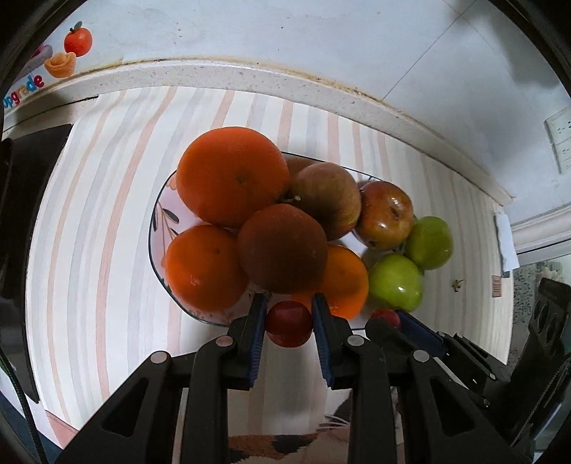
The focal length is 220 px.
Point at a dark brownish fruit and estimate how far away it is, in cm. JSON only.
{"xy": [282, 248], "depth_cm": 11.2}
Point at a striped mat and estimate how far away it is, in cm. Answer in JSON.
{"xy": [107, 221], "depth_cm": 16.2}
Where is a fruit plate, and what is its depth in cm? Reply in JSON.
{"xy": [161, 214], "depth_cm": 15.6}
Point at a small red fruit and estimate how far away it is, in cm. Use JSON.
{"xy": [288, 324], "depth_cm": 10.8}
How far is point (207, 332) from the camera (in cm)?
16.9
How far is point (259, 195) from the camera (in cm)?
13.2
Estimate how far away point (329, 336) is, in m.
0.081
